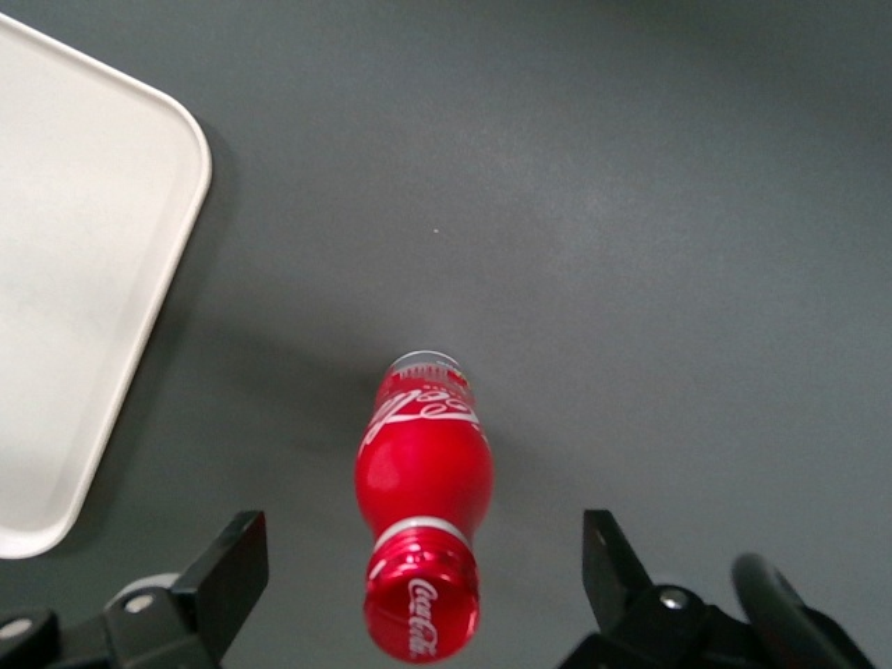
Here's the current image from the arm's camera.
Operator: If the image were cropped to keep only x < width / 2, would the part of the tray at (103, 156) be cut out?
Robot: no
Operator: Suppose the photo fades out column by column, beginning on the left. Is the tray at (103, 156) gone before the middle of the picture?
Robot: yes
